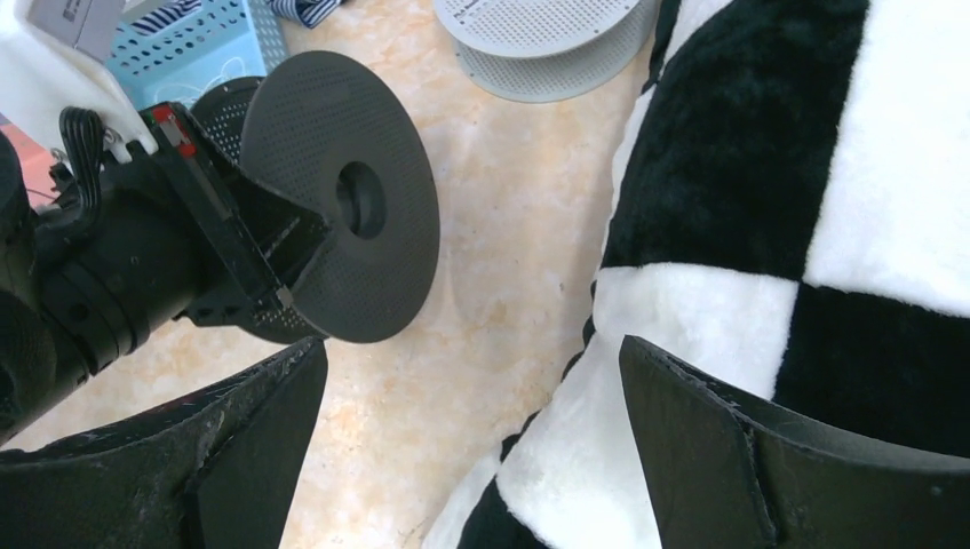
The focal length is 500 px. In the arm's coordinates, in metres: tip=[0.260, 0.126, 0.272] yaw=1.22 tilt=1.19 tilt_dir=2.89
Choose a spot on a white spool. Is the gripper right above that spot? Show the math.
White spool: pixel (540, 48)
Going straight down, the gripper lands at: (561, 402)
Error right in the picture ≈ 0.005 m, after correcting for the viewing angle (in raw pixels, the point is left of the landing spot)
Error up in the picture ≈ 0.271 m
Picture right, in the arm's axes = (cos(yaw), sin(yaw)) = (cos(1.22), sin(1.22)) = (0.344, 0.939)
Picture up, in the arm's axes = (-sin(yaw), cos(yaw)) = (-0.939, 0.344)
Move = error right · picture right + error up · picture up = 0.005 · (0.344, 0.939) + 0.271 · (-0.939, 0.344) = (-0.253, 0.098) m
Target = tip + move = (0.260, 0.126) + (-0.253, 0.098) = (0.007, 0.224) m
Distance to move = √((-0.253)² + 0.098²) = 0.271 m
Lined up (within 0.02 m)? 0.271 ≥ 0.02, so no
